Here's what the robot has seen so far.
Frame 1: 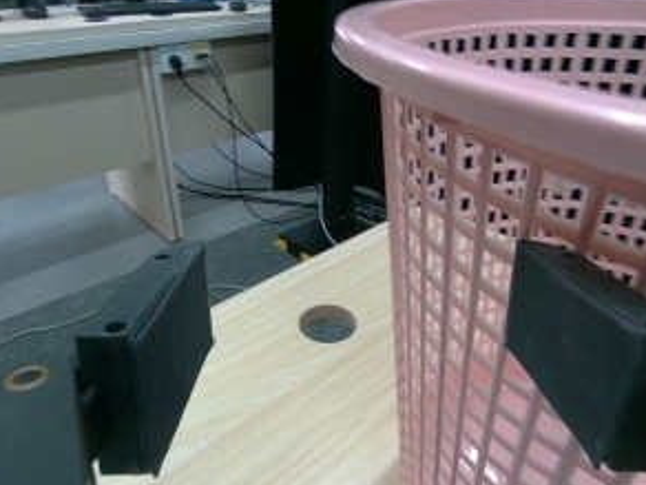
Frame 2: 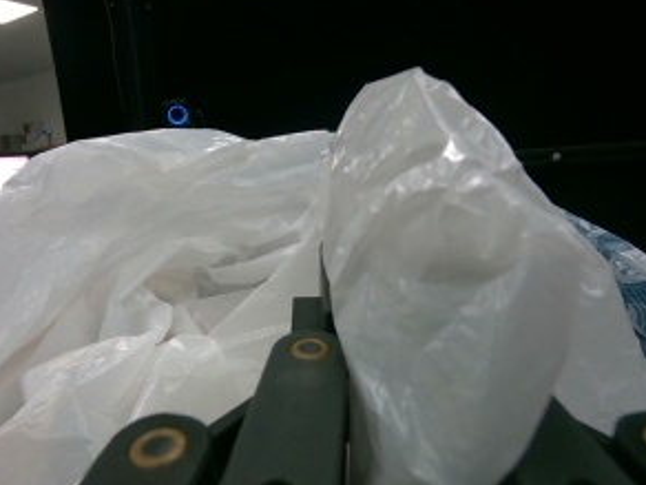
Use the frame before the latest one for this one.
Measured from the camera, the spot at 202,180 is 7ft away.
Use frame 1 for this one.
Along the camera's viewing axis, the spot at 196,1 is 6ft out.
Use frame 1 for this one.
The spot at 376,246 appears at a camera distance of 2ft.
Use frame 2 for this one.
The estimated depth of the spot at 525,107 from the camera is 3ft.
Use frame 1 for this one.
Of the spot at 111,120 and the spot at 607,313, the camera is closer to the spot at 607,313.
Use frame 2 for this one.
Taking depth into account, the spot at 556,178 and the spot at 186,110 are 3ft apart.
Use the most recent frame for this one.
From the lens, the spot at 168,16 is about 4ft away.
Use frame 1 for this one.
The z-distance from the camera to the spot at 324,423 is 1ft.
